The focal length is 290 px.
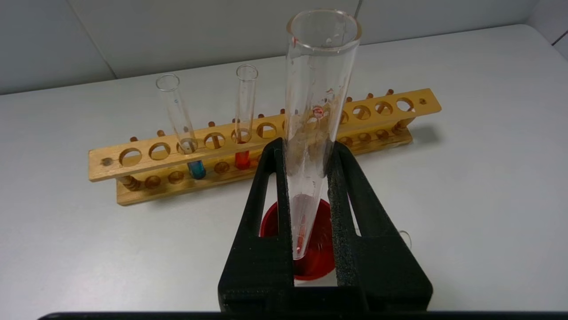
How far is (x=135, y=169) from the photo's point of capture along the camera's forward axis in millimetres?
296

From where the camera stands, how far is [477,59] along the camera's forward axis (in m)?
0.539

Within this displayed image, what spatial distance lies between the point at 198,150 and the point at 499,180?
0.425 metres

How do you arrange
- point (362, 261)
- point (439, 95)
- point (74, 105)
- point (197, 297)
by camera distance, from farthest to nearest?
1. point (439, 95)
2. point (74, 105)
3. point (197, 297)
4. point (362, 261)

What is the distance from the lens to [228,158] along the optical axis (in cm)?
39.0

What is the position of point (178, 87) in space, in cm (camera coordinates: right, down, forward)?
(-8.3, -5.6, 22.9)

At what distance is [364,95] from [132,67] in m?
0.382

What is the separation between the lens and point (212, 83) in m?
0.467

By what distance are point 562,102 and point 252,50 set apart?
0.546 m

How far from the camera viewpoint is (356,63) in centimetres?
51.3

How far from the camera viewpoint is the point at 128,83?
45.8 cm

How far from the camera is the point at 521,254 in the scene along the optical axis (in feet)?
1.198

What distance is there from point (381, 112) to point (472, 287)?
0.789 feet

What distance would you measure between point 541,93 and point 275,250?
25.49 inches

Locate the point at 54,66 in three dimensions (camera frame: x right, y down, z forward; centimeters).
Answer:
(-34.0, -13.7, 42.6)

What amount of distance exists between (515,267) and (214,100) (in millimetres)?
469

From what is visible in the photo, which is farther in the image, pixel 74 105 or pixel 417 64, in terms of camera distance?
pixel 417 64

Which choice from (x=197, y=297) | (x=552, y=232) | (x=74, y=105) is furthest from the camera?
(x=74, y=105)

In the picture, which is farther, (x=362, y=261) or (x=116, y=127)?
(x=116, y=127)

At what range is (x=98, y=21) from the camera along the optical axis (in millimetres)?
387

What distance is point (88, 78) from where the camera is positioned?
45.7cm

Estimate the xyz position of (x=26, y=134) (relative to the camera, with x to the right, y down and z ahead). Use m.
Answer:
(-0.362, -0.033, 0.404)

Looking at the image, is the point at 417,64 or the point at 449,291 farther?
the point at 417,64
